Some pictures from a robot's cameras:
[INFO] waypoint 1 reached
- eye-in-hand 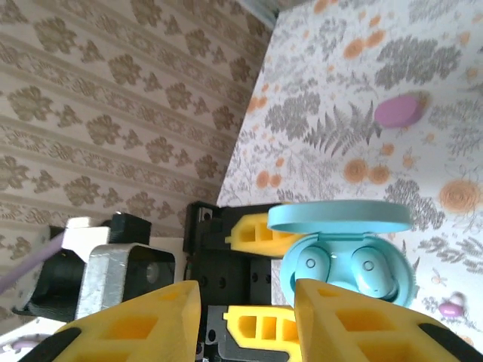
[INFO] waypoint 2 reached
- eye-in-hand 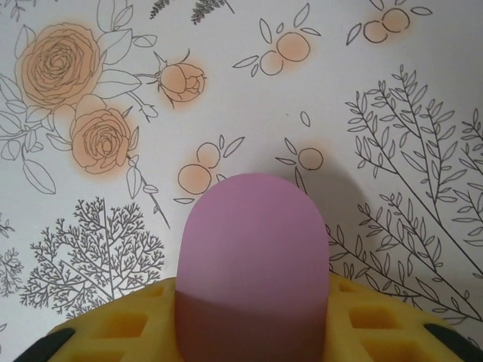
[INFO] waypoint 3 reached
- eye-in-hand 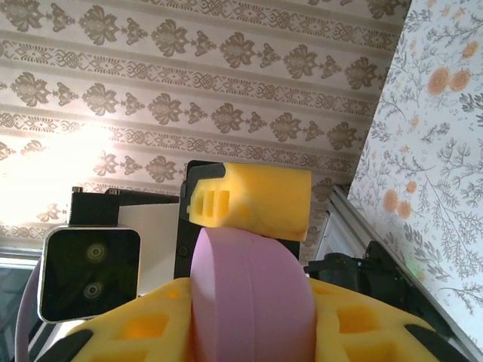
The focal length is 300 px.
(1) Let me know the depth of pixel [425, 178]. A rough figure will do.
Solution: Roughly 17 inches.
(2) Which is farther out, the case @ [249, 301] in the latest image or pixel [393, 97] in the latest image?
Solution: Pixel [393, 97] in the latest image.
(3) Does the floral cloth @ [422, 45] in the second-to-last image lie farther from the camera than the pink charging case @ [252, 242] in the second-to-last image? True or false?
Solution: True.
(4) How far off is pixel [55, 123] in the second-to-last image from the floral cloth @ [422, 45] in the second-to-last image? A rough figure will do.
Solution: Roughly 6 inches.
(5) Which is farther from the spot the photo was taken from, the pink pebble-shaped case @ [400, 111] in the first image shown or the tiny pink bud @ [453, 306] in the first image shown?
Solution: The pink pebble-shaped case.
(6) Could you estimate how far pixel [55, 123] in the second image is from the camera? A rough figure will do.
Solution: Roughly 5 inches.
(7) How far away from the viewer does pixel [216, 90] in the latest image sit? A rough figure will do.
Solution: Roughly 25 inches.
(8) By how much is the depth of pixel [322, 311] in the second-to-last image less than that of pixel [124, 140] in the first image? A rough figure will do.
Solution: 24 inches.
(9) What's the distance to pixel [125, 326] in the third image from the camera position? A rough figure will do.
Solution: Roughly 3 inches.
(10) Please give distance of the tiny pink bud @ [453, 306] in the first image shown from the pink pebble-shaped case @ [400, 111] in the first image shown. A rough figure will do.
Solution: Roughly 10 inches.
